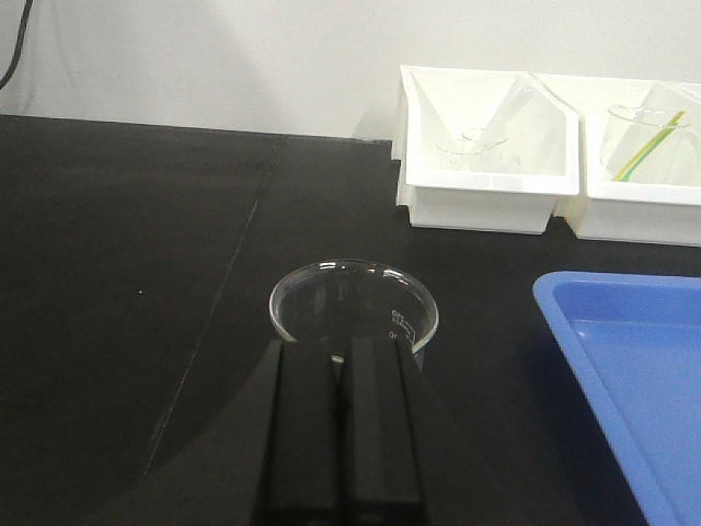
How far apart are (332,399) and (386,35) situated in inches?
26.25

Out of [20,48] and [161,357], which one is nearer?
[161,357]

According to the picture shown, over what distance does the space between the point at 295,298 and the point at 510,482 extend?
14.6 cm

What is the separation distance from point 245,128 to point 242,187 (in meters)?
0.20

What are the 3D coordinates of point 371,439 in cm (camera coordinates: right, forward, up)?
(0.6, 8.1, -2.9)

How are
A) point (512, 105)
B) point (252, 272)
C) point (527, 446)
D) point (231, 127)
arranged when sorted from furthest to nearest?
point (231, 127)
point (512, 105)
point (252, 272)
point (527, 446)

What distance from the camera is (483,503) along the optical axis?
6.7cm

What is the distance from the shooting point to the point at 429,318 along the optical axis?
9.35 inches

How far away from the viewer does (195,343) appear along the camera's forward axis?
362mm

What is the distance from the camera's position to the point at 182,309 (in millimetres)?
394

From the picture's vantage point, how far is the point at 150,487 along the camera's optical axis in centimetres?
6.6

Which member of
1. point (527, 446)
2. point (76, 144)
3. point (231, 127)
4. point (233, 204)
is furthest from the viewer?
point (231, 127)

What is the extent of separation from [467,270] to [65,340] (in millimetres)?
308

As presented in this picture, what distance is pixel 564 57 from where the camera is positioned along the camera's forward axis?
686 millimetres

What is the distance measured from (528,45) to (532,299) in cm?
40.3

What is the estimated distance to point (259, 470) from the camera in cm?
7.1

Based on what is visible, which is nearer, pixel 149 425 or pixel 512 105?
pixel 149 425

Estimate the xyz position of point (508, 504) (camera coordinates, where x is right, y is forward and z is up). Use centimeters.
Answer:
(2.2, 6.7, -3.2)

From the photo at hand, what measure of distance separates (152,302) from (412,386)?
339 millimetres

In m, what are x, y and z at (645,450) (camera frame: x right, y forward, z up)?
(0.172, 0.300, -0.114)

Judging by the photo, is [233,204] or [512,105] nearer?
[233,204]

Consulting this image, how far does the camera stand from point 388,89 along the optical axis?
721 millimetres

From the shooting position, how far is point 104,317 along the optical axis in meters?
0.38
